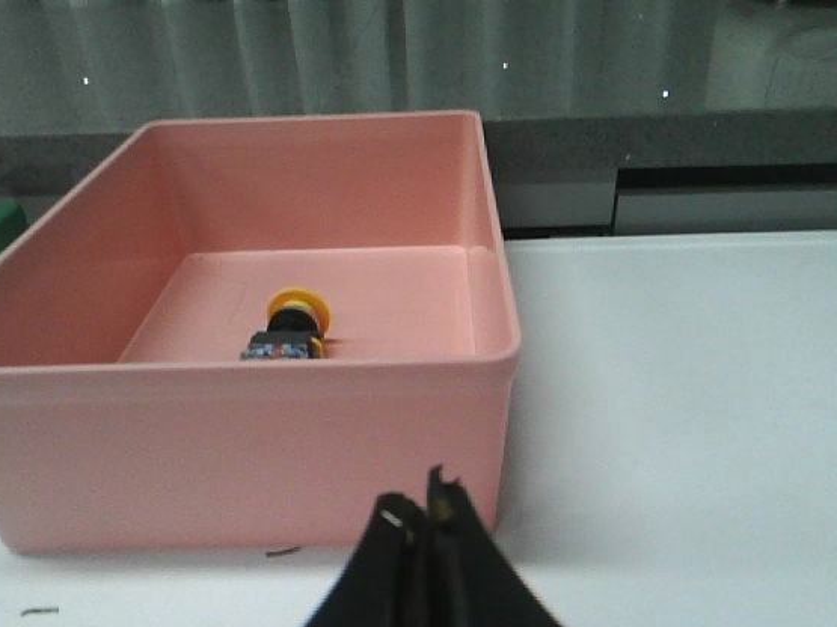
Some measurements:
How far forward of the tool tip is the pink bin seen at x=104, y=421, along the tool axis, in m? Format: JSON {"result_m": 0.158}
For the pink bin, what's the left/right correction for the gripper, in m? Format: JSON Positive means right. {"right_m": -0.121}
